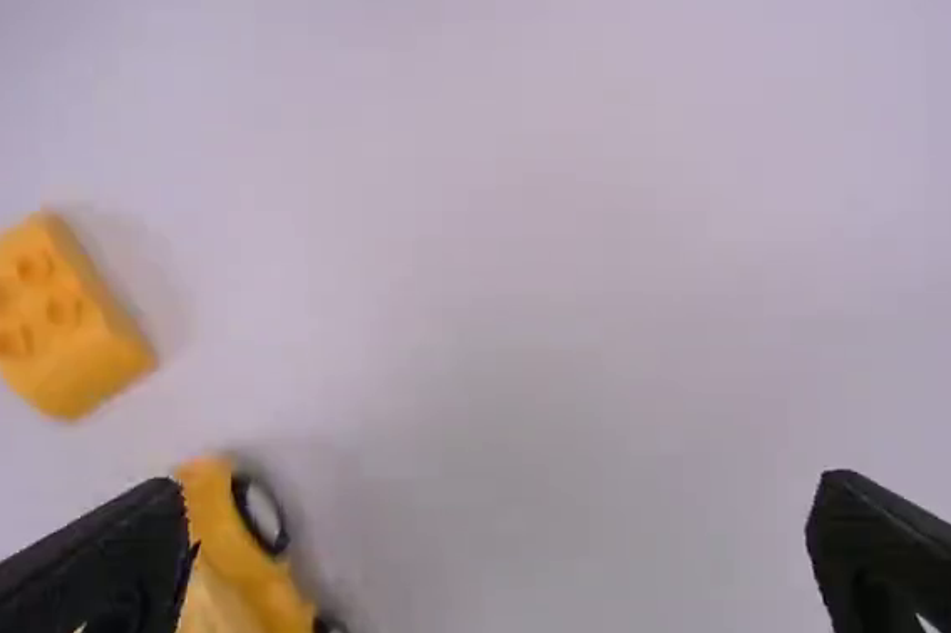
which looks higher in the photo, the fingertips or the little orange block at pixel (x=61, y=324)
The little orange block at pixel (x=61, y=324).
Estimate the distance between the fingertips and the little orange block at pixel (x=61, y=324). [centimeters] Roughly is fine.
Approximately 16 centimeters.
